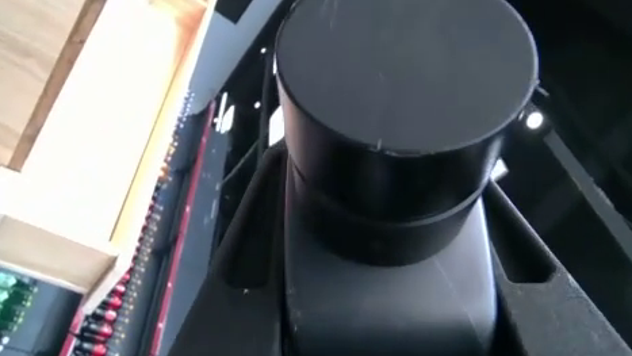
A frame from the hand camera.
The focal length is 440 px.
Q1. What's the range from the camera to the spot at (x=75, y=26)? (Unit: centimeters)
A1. approx. 43.8 centimeters

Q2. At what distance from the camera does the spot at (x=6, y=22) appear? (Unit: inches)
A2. approx. 17.0 inches

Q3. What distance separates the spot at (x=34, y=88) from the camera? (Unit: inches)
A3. approx. 18.6 inches

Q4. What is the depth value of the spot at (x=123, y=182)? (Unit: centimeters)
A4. approx. 82.5 centimeters

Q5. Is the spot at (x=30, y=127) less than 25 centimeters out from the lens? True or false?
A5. false

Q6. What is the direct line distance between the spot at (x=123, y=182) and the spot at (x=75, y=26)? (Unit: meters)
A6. approx. 0.434 meters

